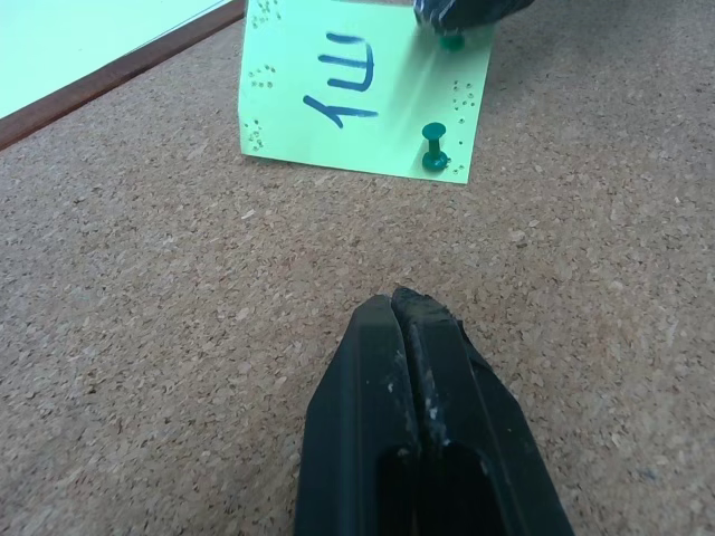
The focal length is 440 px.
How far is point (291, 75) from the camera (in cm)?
14.1
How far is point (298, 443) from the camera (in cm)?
9.1
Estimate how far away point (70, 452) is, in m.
0.093
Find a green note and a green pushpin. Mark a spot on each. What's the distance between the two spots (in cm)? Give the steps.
Green note: pixel (343, 80), depth ≈ 14.0 cm
Green pushpin: pixel (436, 161), depth ≈ 13.7 cm
Offset across the image ≈ 4.0 cm
Depth offset = 14.0 - 13.7 = 0.3 cm
Distance = √(offset across the image² + depth offset²) = √(4.0² + 0.3²) = 4.0 cm
